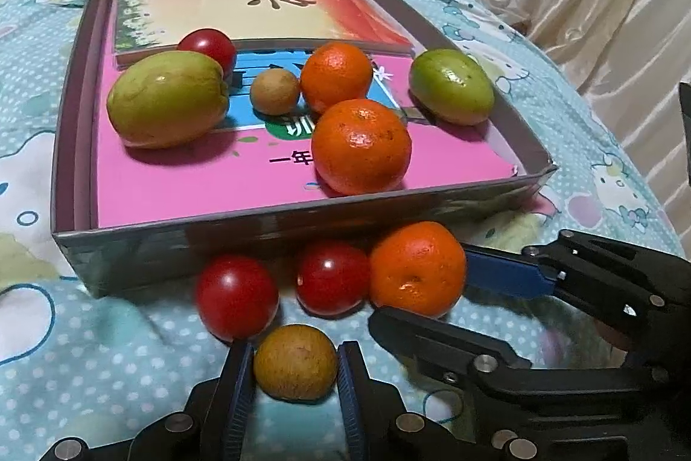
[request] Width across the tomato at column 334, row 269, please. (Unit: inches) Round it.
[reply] 1 in
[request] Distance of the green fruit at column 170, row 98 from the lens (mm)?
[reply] 123 mm
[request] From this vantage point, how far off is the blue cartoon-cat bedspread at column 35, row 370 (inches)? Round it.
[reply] 4 in
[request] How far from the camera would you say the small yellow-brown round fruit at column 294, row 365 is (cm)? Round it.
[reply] 11 cm
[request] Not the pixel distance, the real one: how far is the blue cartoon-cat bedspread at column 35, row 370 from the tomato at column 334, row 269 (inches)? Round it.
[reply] 4 in
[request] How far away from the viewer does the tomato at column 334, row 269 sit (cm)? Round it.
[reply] 13 cm
